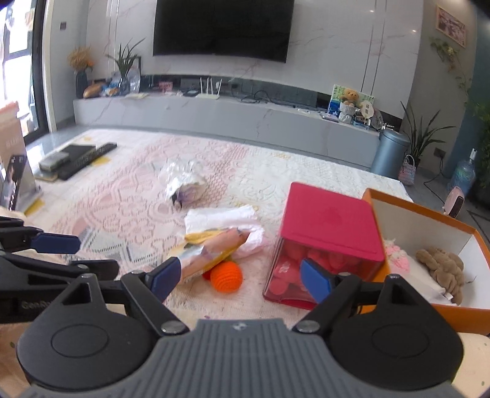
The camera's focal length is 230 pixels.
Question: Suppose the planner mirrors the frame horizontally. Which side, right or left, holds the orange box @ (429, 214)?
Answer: Left

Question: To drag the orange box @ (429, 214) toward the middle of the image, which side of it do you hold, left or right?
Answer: Left

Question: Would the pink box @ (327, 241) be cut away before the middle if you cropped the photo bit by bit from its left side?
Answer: No

